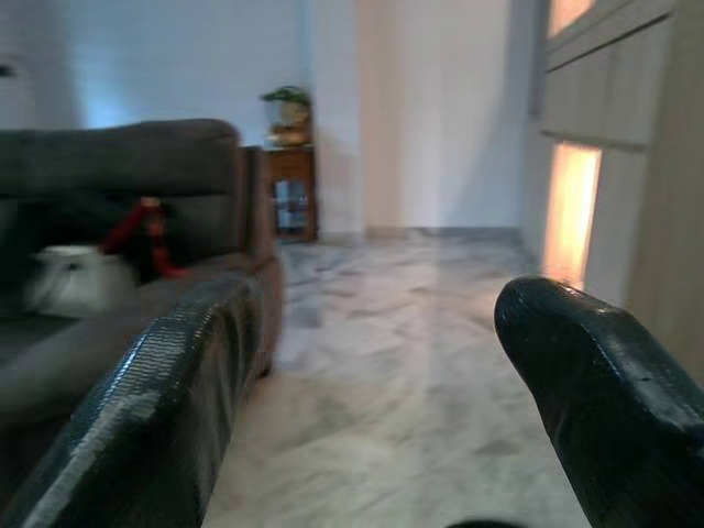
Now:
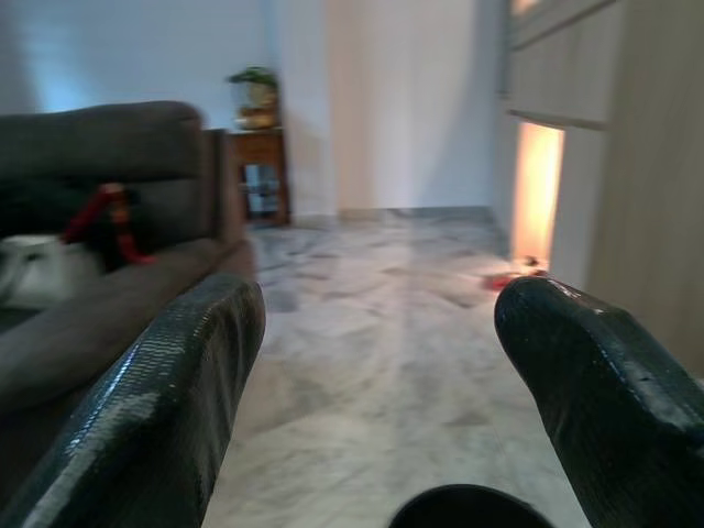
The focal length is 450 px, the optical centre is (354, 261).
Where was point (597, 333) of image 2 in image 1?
on the gripper
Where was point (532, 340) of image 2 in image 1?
on the gripper
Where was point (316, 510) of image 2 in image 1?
out of view
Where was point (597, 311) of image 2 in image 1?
on the gripper
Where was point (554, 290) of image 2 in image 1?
on the gripper
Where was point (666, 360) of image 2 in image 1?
on the gripper
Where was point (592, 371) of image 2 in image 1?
on the gripper
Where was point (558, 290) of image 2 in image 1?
on the gripper
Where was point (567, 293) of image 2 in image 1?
on the gripper
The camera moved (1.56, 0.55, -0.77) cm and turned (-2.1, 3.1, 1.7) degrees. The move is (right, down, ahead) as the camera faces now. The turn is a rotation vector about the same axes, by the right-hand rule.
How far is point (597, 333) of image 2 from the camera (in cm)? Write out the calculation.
Same point in image 1: it moves with the camera, so can't triangulate
Depth by eye ≈ 7.0 cm
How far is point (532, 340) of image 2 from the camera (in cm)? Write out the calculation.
Same point in image 1: it moves with the camera, so can't triangulate
Depth by eye ≈ 8.7 cm
